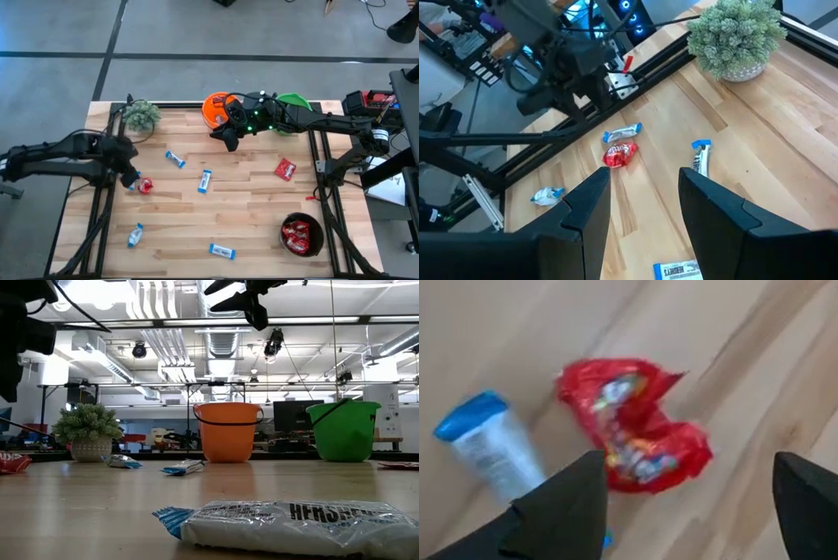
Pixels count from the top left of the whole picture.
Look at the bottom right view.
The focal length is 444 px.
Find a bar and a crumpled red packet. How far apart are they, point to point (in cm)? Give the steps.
Bar: pixel (491, 440), depth ≈ 18.3 cm
Crumpled red packet: pixel (636, 425), depth ≈ 20.3 cm
Difference in the image plane ≈ 6.0 cm
Depth difference = 20.3 − 18.3 = 2.0 cm
Straight-line distance = √(difference in the image plane² + depth difference²) = √(6.0² + 2.0²) = 6.3 cm
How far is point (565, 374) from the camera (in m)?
0.203
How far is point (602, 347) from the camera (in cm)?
21.3
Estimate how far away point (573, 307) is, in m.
0.207
